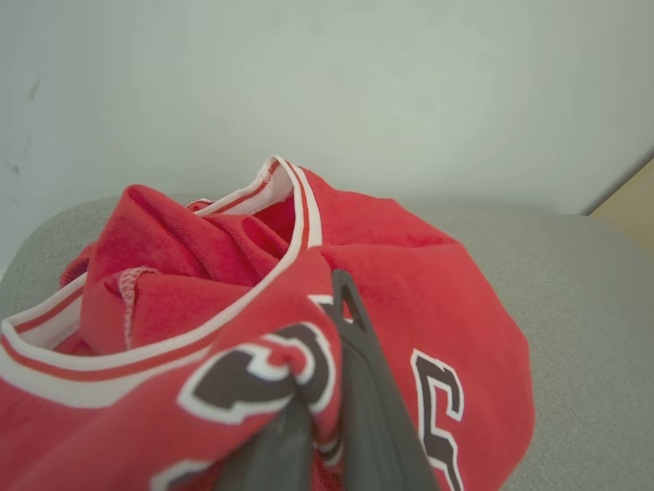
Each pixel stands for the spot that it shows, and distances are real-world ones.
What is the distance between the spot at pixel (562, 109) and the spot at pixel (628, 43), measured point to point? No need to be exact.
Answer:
Approximately 11 centimeters.
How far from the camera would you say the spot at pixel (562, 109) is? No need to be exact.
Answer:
Approximately 51 centimeters.
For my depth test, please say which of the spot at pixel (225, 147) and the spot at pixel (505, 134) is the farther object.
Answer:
The spot at pixel (505, 134).
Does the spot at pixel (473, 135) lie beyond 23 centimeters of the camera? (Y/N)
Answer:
Y.
